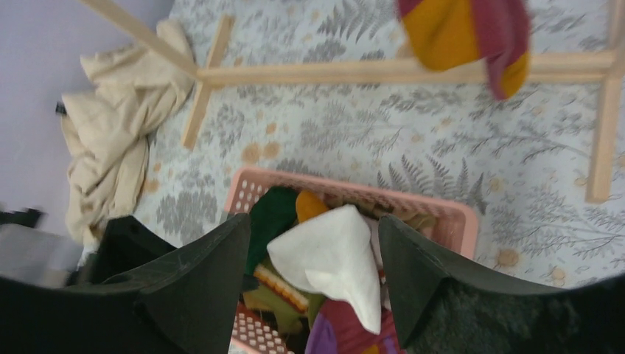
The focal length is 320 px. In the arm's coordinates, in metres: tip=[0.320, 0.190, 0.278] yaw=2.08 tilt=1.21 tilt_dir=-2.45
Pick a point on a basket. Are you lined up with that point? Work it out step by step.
Basket: pixel (254, 181)
Spot straight below the gripper: (419, 254)
Error right in the image ≈ -0.202 m
Error up in the image ≈ 0.104 m
Image right, in the arm's axes = (cos(yaw), sin(yaw)) = (cos(2.08), sin(2.08)) = (-0.487, 0.873)
Image up, in the arm's axes = (-sin(yaw), cos(yaw)) = (-0.873, -0.487)
Move = error right · image right + error up · image up = -0.202 · (-0.487, 0.873) + 0.104 · (-0.873, -0.487) = (0.008, -0.227) m
New position = tip + move = (0.320, 0.190) + (0.008, -0.227) = (0.328, -0.037) m
Distance to move = √(0.008² + (-0.227)²) = 0.227 m
Lined up (within 0.02 m)? 0.227 ≥ 0.02, so no
